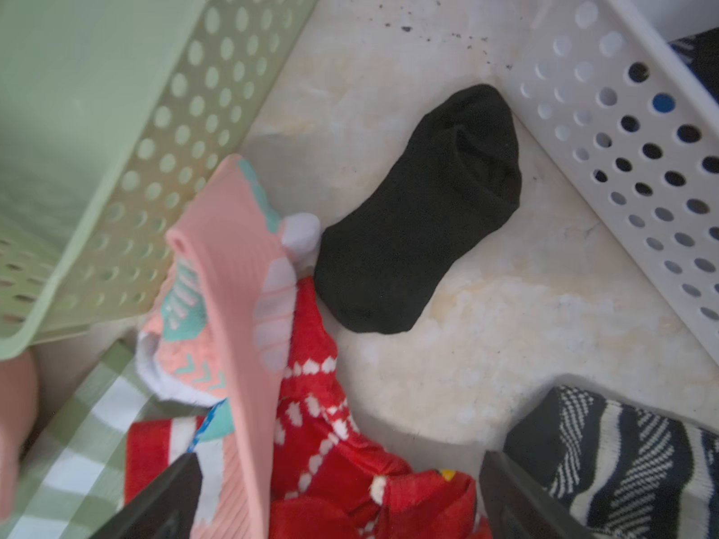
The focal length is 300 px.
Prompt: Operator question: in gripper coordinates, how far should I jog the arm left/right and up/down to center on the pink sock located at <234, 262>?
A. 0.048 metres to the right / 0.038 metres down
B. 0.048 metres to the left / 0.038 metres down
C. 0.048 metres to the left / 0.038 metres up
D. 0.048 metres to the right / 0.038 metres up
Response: C

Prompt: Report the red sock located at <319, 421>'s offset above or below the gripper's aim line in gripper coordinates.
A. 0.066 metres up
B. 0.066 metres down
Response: B

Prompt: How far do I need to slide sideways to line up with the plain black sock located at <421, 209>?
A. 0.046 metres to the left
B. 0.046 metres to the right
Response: B

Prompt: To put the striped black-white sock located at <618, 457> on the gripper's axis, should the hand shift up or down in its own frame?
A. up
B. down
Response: B

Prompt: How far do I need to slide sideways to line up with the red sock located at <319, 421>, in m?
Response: 0.016 metres to the left

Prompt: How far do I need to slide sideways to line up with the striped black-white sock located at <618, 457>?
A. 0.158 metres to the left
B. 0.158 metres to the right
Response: B

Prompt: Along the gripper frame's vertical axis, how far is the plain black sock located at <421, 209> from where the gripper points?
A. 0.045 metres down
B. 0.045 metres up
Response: B

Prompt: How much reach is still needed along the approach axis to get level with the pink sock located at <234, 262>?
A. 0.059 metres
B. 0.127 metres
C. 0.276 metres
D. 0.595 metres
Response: A

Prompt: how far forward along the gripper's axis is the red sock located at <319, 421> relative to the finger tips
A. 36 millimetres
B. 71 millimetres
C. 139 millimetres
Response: B

